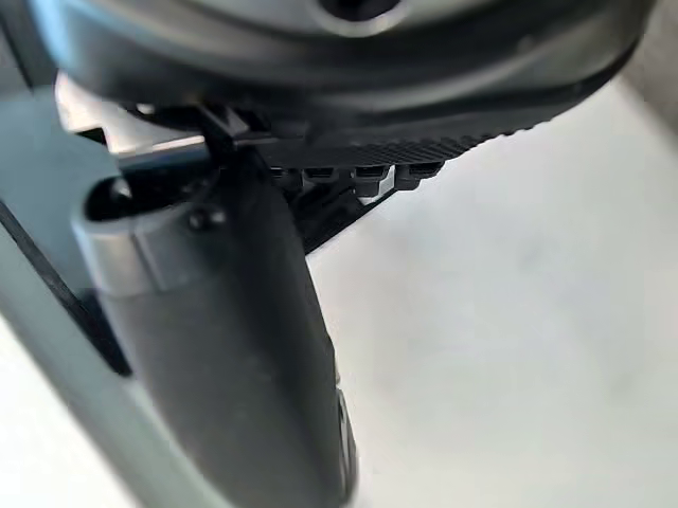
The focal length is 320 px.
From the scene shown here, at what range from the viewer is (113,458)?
0.550 feet

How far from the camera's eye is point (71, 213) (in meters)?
0.197

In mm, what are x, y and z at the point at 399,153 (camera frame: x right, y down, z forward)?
(12, -24, 73)

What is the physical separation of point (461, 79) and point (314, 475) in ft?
0.258

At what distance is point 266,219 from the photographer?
0.056 metres

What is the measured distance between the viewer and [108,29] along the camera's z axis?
0.039 meters

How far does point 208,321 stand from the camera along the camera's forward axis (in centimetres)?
5.0

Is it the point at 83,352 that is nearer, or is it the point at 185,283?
the point at 185,283

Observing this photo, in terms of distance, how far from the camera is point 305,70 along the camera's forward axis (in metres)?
0.043

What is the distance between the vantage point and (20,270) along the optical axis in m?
0.183

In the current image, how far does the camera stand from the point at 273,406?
5.9 cm

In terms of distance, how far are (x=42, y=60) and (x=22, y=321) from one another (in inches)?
6.67

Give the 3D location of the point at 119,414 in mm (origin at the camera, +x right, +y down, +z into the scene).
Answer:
(-125, 86, 176)

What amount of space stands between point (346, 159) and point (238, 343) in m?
0.046

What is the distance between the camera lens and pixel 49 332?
17.7cm

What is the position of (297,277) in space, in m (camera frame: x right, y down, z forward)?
(-0.010, 0.004, 0.063)

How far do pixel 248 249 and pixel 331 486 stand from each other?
0.199 feet

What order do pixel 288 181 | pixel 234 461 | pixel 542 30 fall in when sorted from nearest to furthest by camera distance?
pixel 542 30 < pixel 234 461 < pixel 288 181

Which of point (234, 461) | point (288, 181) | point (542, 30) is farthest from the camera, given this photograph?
point (288, 181)

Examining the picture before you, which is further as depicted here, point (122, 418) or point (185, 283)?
point (122, 418)

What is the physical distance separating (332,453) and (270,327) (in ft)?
0.124

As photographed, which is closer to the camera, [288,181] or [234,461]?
[234,461]

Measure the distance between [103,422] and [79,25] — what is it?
0.667 feet
